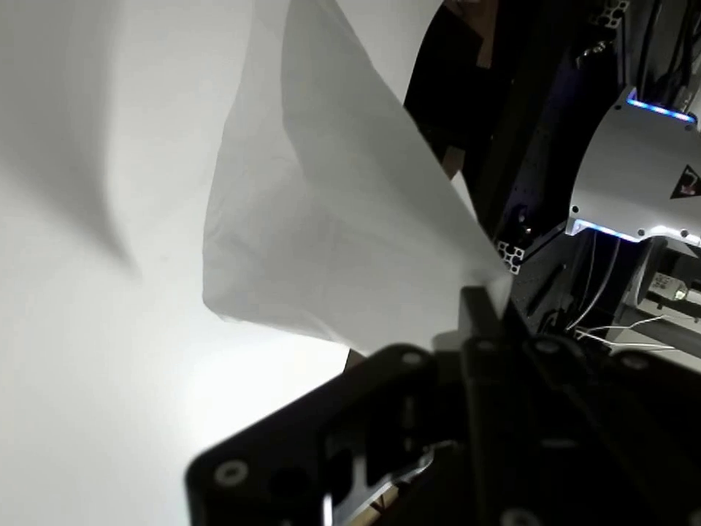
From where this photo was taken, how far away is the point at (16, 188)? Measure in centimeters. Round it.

The camera is 26 cm from the point at (16, 188).

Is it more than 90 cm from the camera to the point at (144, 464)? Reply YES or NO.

NO

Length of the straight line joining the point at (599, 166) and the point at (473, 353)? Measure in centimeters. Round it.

They're about 61 cm apart.

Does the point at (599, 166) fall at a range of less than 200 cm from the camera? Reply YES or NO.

YES

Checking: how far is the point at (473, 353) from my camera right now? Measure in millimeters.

122 mm, roughly.

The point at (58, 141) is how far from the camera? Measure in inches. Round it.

Depth: 11 in.

